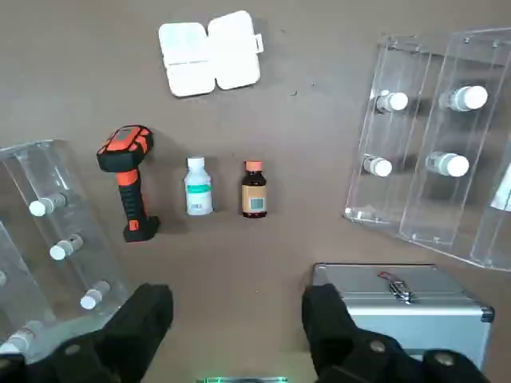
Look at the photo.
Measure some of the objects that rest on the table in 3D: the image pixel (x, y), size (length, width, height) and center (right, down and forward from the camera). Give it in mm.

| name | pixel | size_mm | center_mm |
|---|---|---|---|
| orange black power drill | [122, 152] | [185, 66, 95] | [-203, -15, 522] |
| brown glass bottle | [254, 192] | [96, 42, 42] | [-2, -5, 550] |

